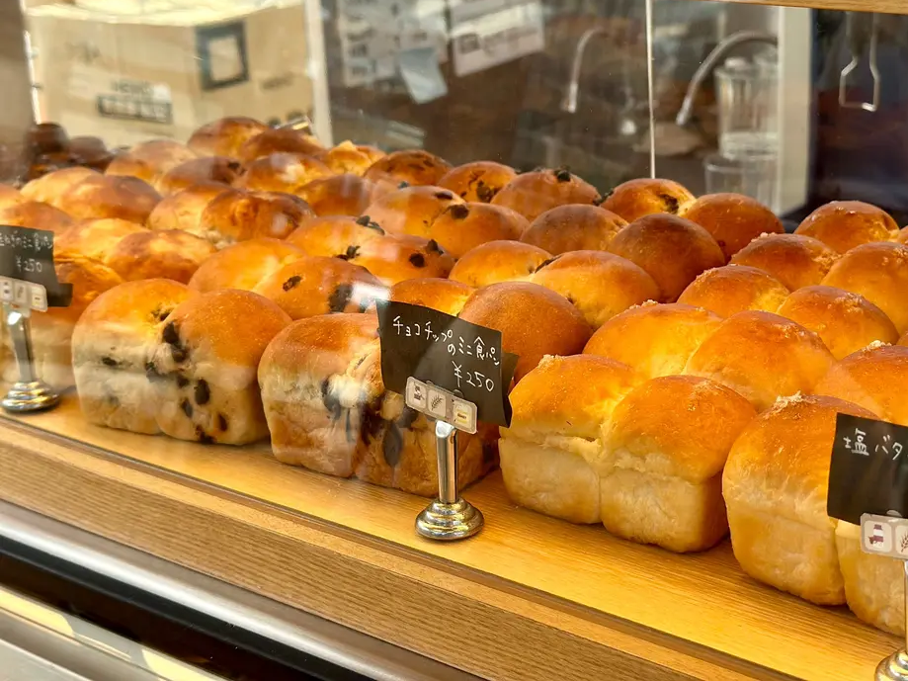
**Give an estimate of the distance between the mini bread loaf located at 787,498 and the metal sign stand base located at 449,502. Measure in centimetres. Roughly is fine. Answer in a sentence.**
From the mini bread loaf located at 787,498 to the metal sign stand base located at 449,502 it is 17 centimetres.

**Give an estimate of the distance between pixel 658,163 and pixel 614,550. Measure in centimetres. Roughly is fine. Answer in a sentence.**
From pixel 658,163 to pixel 614,550 it is 41 centimetres.

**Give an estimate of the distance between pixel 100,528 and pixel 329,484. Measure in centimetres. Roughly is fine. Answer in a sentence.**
From pixel 100,528 to pixel 329,484 it is 13 centimetres.

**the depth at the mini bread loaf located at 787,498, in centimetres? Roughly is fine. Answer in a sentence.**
From the viewpoint of this photo, the mini bread loaf located at 787,498 is 75 centimetres away.

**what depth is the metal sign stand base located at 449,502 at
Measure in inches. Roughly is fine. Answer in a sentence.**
Measured from the camera, the metal sign stand base located at 449,502 is 33 inches away.

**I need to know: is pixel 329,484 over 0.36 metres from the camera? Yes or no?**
Yes

